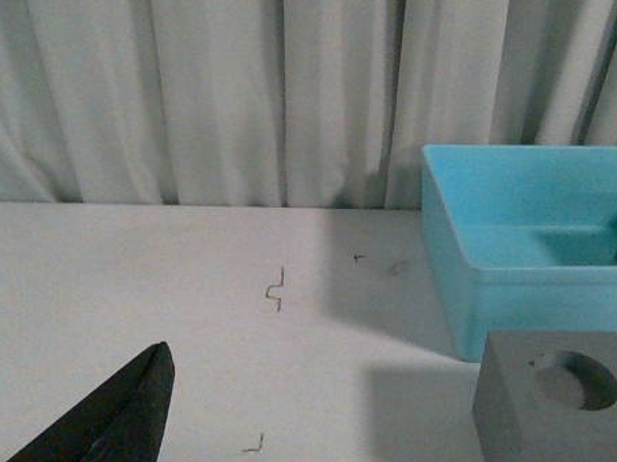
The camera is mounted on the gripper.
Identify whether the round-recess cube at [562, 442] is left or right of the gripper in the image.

right

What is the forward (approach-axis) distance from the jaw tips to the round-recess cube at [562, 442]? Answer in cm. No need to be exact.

12

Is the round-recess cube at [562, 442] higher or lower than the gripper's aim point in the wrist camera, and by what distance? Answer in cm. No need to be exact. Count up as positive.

-18

